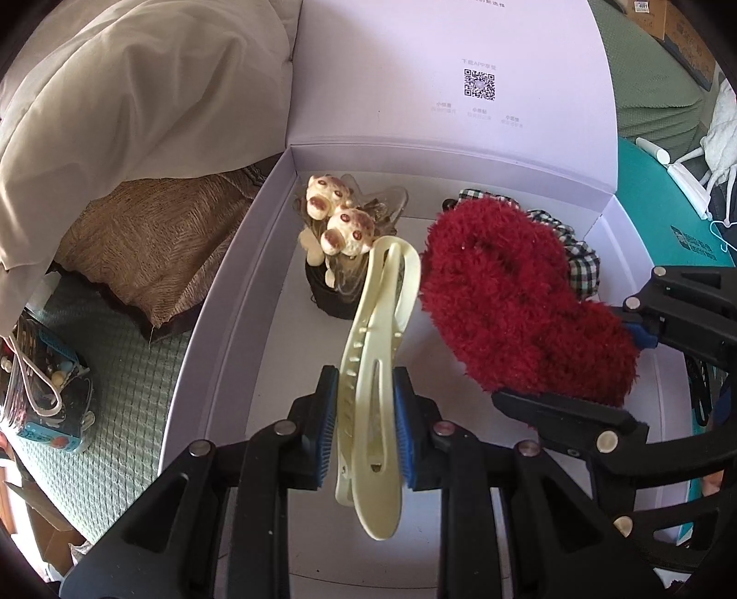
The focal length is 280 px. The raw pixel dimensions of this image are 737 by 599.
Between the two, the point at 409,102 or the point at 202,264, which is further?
the point at 202,264

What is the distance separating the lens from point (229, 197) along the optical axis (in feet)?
0.51

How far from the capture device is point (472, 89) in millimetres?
121

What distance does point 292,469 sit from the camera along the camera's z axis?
0.218ft

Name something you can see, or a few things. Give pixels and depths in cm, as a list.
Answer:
- white box [221,295]: 9.9 cm
- raised lid [452,69]: 11.8 cm
- cream hair clip [376,368]: 10.6 cm

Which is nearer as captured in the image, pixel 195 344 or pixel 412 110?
pixel 195 344

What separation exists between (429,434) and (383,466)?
3.2cm

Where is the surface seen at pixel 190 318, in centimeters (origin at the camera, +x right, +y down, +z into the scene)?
(-9.8, 1.2, 13.8)

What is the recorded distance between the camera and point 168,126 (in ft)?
0.24

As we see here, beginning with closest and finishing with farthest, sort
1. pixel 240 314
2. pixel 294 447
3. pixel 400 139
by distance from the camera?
pixel 294 447 < pixel 240 314 < pixel 400 139

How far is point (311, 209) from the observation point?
99 millimetres

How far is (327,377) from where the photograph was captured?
0.346 ft

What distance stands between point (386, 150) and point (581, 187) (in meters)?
0.13

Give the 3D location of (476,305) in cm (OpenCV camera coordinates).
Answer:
(3.9, 0.3, 9.2)

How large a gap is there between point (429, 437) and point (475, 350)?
33 millimetres

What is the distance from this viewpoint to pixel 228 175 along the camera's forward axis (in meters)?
0.15

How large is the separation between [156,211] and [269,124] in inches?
3.26

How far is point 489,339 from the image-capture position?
8.6 cm
